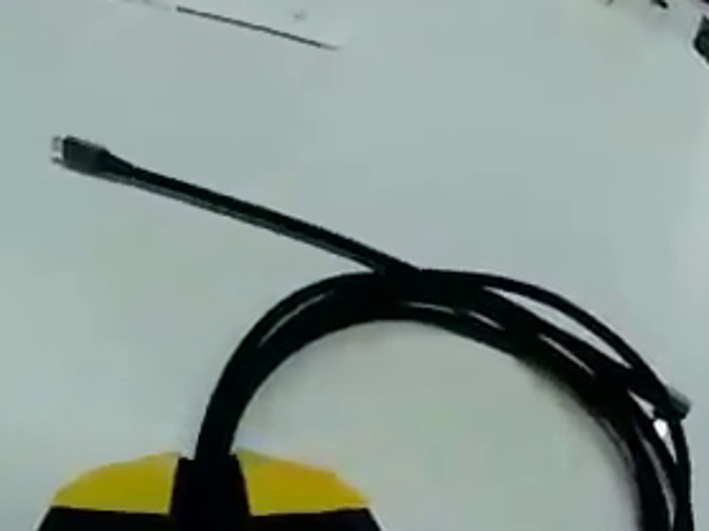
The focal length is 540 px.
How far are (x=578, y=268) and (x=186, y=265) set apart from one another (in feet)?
0.52

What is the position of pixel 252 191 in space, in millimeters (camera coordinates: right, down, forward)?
(-39, -29, 204)

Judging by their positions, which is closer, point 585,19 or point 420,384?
point 420,384

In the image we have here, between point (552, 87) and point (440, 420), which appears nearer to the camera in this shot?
point (440, 420)

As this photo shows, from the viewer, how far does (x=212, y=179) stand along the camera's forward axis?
0.671 feet

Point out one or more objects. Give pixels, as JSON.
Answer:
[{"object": "cable", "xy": [517, 326]}]

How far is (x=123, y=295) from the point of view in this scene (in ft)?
0.51

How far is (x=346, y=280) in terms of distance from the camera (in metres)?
0.17

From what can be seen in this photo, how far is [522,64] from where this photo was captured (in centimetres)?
38.1

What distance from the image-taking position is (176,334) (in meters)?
0.15

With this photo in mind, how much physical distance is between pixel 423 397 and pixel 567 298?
3.26 inches

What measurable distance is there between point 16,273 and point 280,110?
15.1cm

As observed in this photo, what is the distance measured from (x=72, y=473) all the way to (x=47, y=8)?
0.35m

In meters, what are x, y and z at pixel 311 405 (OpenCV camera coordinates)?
(-0.011, 0.038, 0.144)

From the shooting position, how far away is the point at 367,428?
0.471ft

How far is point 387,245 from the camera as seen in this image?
7.79 inches

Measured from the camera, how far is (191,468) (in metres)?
0.11

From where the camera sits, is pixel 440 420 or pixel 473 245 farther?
pixel 473 245
